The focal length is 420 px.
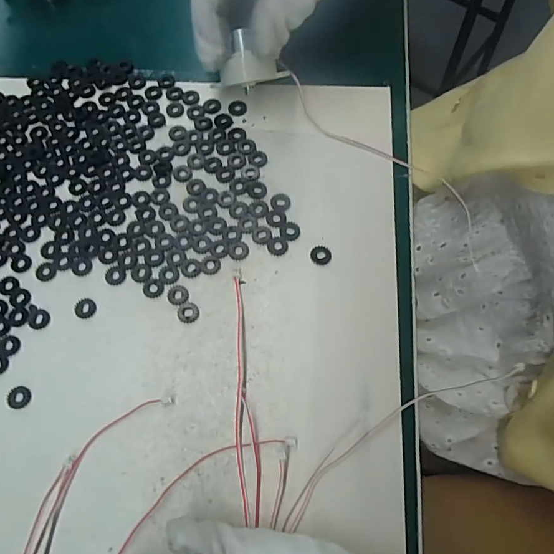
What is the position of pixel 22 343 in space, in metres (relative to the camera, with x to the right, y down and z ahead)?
(-0.128, 0.033, 0.201)

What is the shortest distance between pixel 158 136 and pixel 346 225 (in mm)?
123

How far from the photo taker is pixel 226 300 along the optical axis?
21.2 cm

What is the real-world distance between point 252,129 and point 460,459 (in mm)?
295

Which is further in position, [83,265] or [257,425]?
[83,265]

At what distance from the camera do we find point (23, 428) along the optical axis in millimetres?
184

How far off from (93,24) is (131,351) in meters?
0.25

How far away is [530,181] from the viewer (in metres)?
0.22

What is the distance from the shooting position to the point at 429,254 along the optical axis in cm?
30.7

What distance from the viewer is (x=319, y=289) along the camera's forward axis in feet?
0.70

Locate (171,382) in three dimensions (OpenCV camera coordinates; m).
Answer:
(-0.051, 0.051, 0.194)

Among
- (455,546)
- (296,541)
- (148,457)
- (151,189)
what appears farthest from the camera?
(455,546)

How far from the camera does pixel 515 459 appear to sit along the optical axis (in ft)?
0.96

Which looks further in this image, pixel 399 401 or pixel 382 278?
pixel 382 278

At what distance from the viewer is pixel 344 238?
0.22 m

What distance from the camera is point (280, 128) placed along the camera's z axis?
252 mm

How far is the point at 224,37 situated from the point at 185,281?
0.13 meters

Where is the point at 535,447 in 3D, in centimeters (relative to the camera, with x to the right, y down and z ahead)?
(17.5, 11.7, 28.5)

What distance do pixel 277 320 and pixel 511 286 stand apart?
168 mm

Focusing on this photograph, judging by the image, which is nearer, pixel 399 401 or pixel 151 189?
pixel 399 401

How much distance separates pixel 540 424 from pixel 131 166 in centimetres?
30.1

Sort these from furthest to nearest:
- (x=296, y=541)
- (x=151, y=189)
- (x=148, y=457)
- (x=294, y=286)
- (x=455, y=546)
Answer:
(x=455, y=546)
(x=151, y=189)
(x=294, y=286)
(x=148, y=457)
(x=296, y=541)

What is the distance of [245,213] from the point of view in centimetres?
22.7
